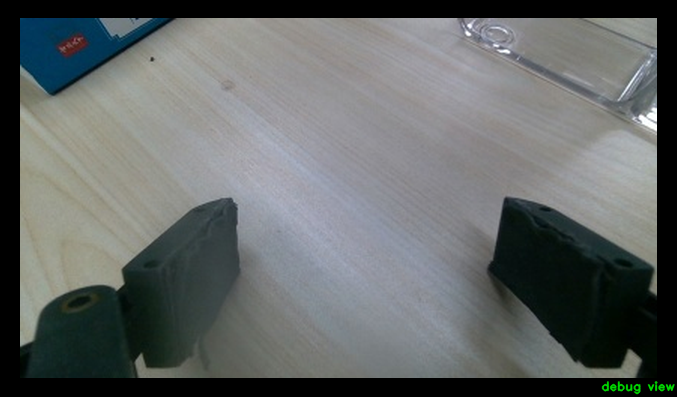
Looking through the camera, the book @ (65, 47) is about 13.2 cm away.
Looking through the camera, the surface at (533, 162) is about 12.0 cm away.
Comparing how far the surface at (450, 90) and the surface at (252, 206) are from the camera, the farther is the surface at (450, 90).
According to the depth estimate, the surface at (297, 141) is 12.6 cm from the camera.
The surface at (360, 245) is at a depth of 10.6 cm.
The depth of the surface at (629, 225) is 10.8 cm.
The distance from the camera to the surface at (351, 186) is 11.6 cm.
